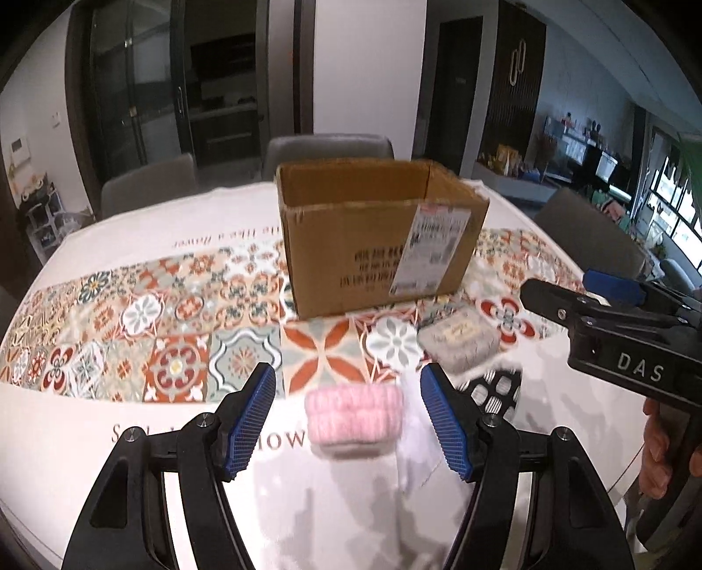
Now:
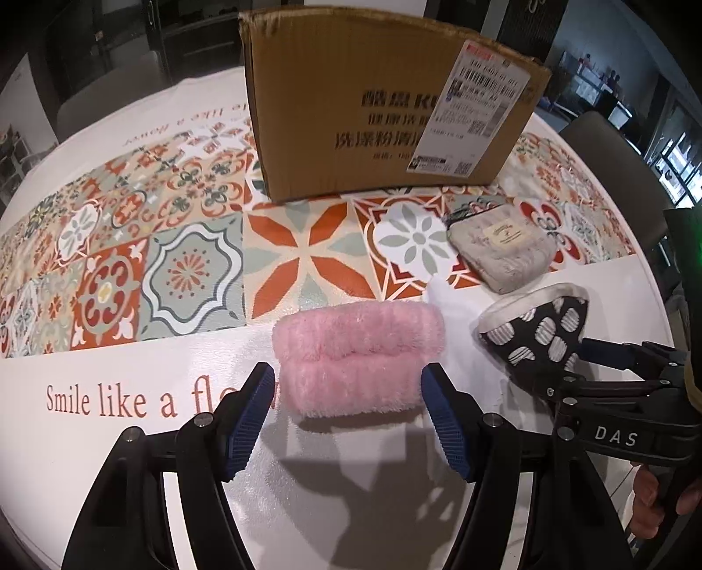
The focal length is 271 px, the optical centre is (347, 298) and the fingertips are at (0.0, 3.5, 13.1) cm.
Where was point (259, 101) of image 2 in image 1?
[293, 258]
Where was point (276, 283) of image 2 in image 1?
[304, 373]
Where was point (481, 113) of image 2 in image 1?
[437, 248]
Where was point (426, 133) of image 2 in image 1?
[399, 269]
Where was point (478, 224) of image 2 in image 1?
[440, 327]
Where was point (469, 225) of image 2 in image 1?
[433, 328]
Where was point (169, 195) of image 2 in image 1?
[223, 304]
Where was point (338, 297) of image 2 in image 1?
[343, 382]
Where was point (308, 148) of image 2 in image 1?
[323, 287]
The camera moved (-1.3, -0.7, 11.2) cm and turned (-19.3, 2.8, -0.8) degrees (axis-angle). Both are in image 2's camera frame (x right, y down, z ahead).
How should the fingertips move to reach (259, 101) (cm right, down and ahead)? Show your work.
In image 1: (293, 258)
Lens distortion: too large to triangulate
Depth ≈ 12.0 cm
Right of the camera ≈ -5.1 cm
Down from the camera ≈ -11.5 cm
Offset = (right, down, depth) - fingertips = (-5.1, -11.5, 12.0) - (0.0, 3.5, 13.1) = (-5.1, -15.0, -1.1) cm
Would closing now pinch that exact spot? no
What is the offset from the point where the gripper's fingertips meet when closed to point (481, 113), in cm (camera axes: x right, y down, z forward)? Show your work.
In image 1: (437, 248)
Lens distortion: too large to triangulate
Depth ≈ 15.5 cm
Right of the camera ≈ 10.5 cm
Down from the camera ≈ -14.5 cm
Offset = (right, down, depth) - fingertips = (10.5, -14.5, 15.5) - (0.0, 3.5, 13.1) = (10.5, -18.0, 2.4) cm
Would closing now pinch that exact spot? no
